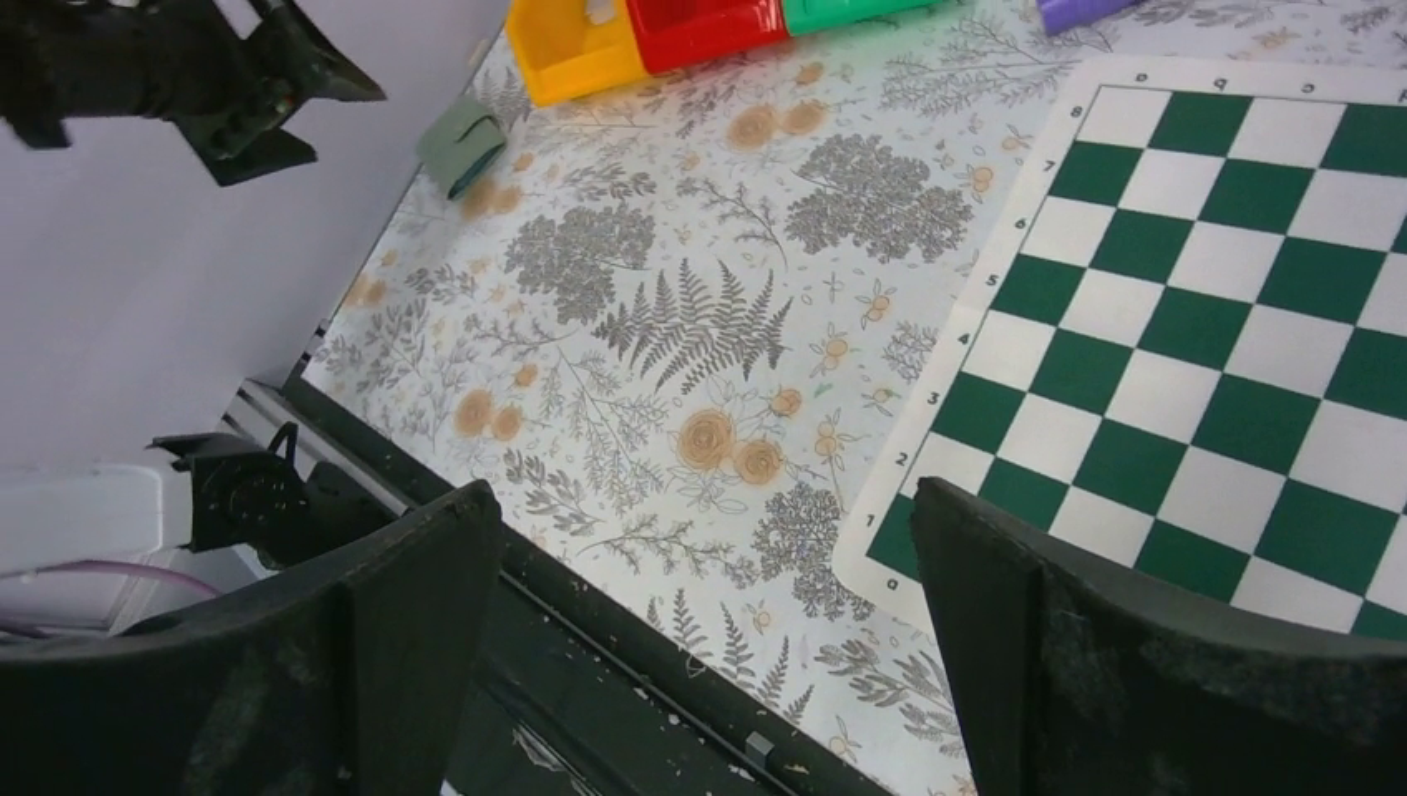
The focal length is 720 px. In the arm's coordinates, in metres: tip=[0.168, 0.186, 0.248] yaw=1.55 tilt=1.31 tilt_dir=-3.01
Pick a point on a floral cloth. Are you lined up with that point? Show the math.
Floral cloth: pixel (632, 332)
Where the gripper would land, going straight down: (955, 616)
Offset right in the picture ≈ -0.196 m
Offset up in the picture ≈ 0.206 m
Picture right, in the arm's axes = (cos(yaw), sin(yaw)) = (cos(1.55), sin(1.55)) = (0.021, 1.000)
Picture up, in the arm's axes = (-sin(yaw), cos(yaw)) = (-1.000, 0.021)
Move = offset right × picture right + offset up × picture up = -0.196 × (0.021, 1.000) + 0.206 × (-1.000, 0.021) = (-0.210, -0.192) m
New position = tip + move = (0.168, 0.186) + (-0.210, -0.192) = (-0.042, -0.006) m
Distance to move = √((-0.210)² + (-0.192)²) = 0.285 m
Lined up (within 0.02 m)? 0.285 ≥ 0.02, so no
